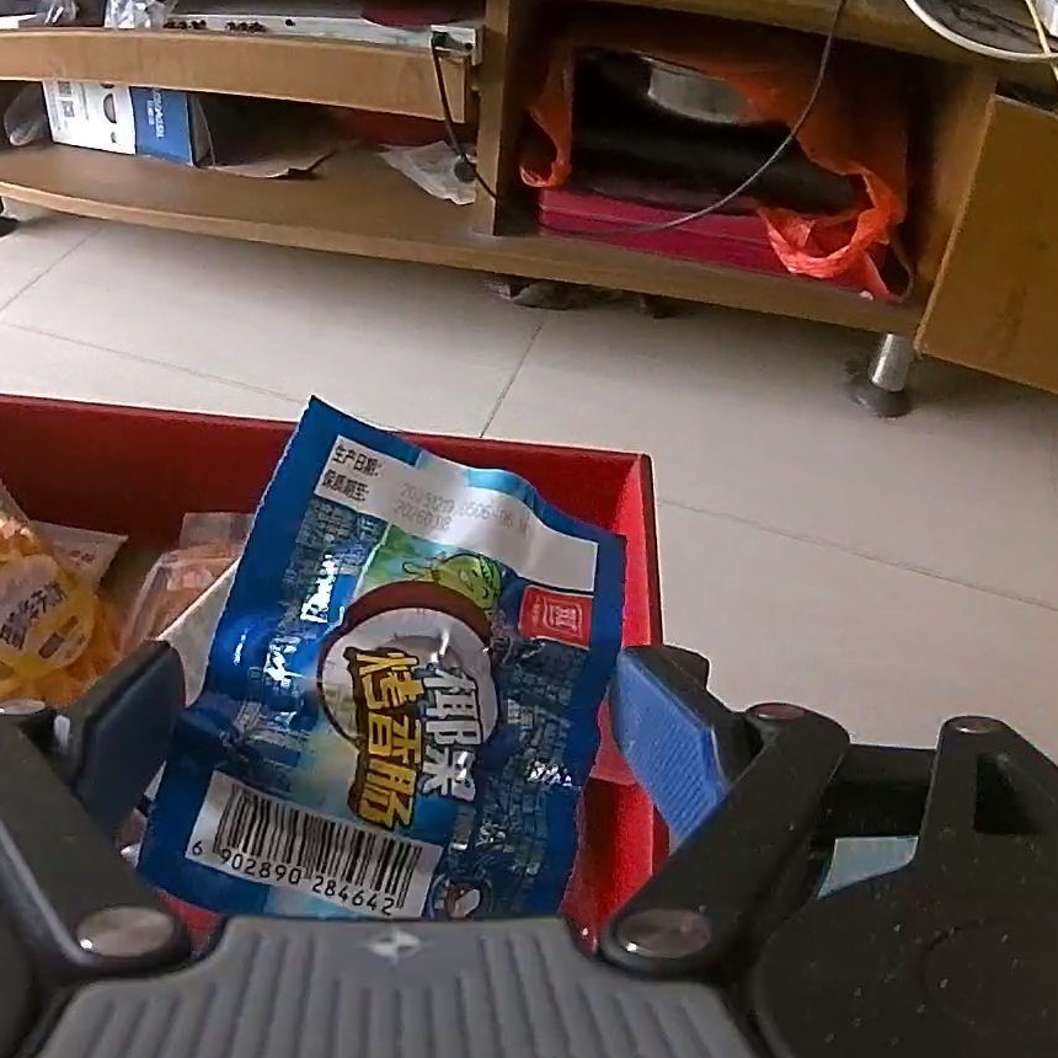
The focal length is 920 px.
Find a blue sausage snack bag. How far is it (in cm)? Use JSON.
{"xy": [388, 733], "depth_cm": 12.7}
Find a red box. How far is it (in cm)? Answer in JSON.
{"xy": [101, 466], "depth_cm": 34.7}
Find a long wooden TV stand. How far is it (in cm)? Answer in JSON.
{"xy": [1024, 245], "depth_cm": 57.9}
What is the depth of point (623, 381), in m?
0.85
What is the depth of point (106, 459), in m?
0.34
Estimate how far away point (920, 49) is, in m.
0.58
